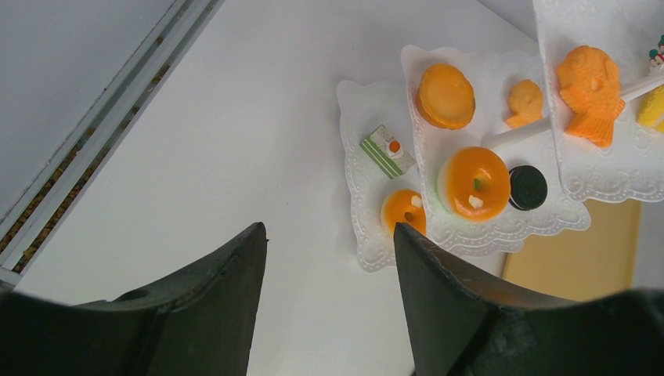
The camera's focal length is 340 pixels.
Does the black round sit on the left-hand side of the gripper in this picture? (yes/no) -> No
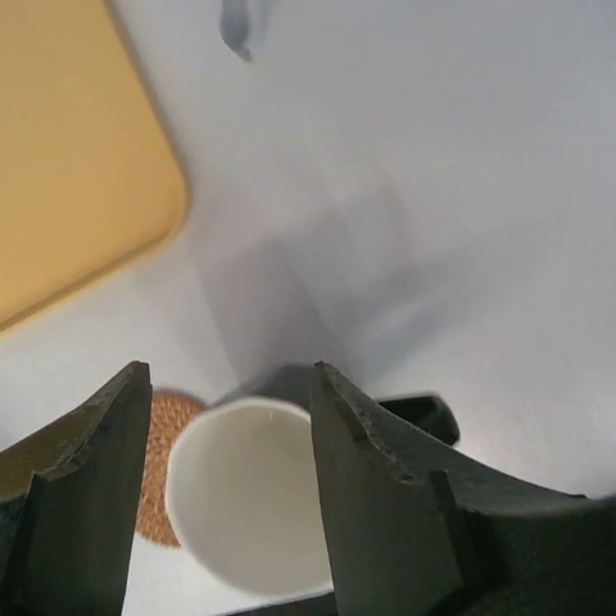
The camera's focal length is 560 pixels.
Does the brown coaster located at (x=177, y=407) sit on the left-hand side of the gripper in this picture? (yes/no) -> Yes
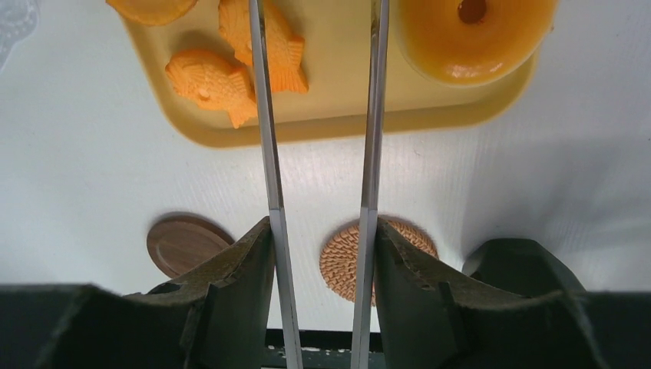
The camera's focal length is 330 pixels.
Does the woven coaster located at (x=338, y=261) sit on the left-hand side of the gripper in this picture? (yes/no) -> No
